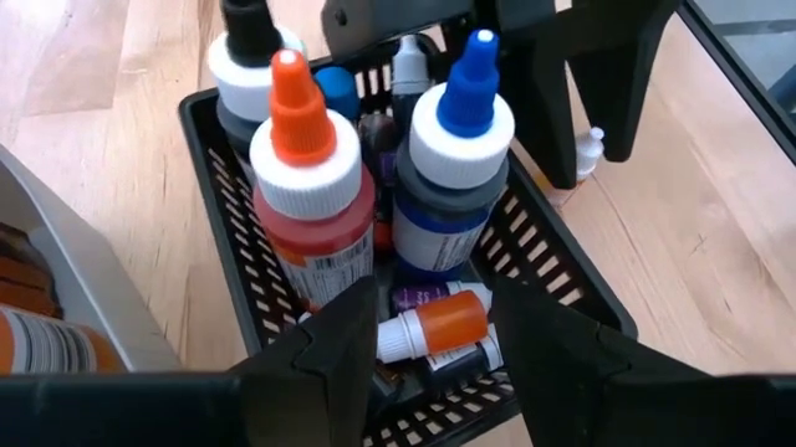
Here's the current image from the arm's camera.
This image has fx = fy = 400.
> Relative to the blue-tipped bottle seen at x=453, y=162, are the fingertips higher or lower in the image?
Lower.
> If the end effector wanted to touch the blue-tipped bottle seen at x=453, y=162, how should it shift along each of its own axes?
0.1 in right, then 1.4 in up, then 0.2 in forward.
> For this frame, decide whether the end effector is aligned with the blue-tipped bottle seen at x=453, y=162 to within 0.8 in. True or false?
False.
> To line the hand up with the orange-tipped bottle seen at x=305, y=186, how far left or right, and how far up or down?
1.3 in left, then 1.3 in up.
